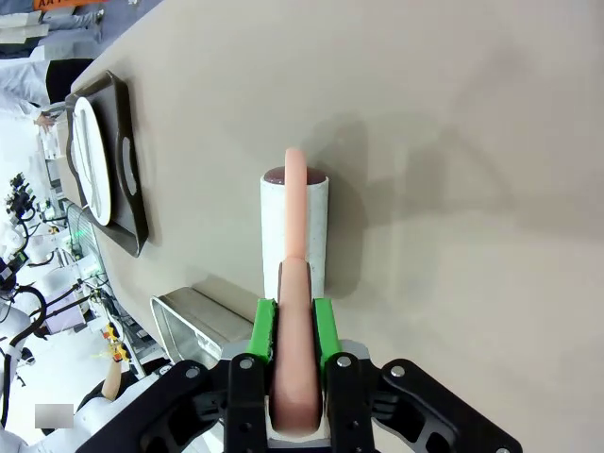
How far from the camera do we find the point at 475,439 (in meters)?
0.073

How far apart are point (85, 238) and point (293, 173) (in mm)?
2101

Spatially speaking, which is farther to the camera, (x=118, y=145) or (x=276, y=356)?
(x=118, y=145)

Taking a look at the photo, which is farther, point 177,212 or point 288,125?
point 177,212

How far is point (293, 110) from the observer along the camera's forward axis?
0.764 feet

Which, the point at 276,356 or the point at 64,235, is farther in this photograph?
the point at 64,235

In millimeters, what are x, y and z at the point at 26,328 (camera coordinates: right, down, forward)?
(-774, 269, 704)

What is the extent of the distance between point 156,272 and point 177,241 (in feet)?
0.457

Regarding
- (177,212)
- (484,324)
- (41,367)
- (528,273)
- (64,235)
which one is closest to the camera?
(528,273)

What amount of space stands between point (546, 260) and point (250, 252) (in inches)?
9.79

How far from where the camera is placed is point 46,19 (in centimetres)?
218.0

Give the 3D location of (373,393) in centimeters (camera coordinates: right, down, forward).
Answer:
(2.2, 5.2, 10.1)

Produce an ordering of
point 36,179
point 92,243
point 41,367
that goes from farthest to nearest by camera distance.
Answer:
point 36,179 → point 41,367 → point 92,243

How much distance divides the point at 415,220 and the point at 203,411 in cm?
15.7

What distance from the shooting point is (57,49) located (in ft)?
8.592

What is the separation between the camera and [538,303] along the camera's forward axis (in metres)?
0.159

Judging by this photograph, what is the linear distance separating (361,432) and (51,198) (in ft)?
13.170

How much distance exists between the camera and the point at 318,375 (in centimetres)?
11.5

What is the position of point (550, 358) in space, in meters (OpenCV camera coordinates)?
(0.150, 0.076, 0.159)

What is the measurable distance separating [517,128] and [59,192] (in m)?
4.061

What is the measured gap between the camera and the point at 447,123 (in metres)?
0.166

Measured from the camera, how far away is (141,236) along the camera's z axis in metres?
0.473

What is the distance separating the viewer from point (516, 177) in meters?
0.150
